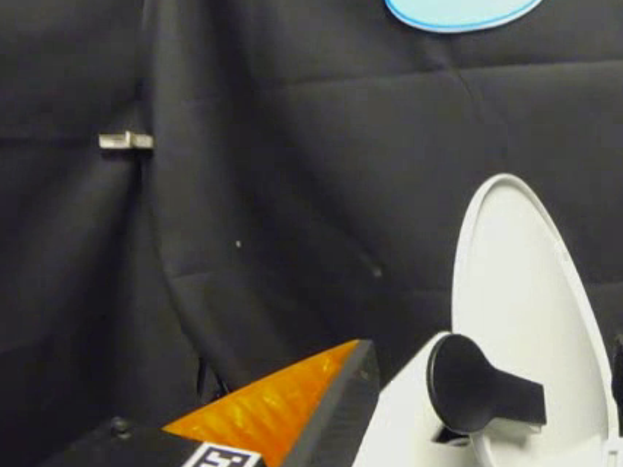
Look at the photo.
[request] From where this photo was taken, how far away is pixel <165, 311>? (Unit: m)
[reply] It's 1.014 m away.
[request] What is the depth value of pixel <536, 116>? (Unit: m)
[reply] Looks like 0.627 m.
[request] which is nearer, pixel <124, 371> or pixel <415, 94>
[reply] Pretty sure it's pixel <415, 94>.
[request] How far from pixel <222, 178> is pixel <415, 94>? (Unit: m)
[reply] The distance is about 0.419 m.
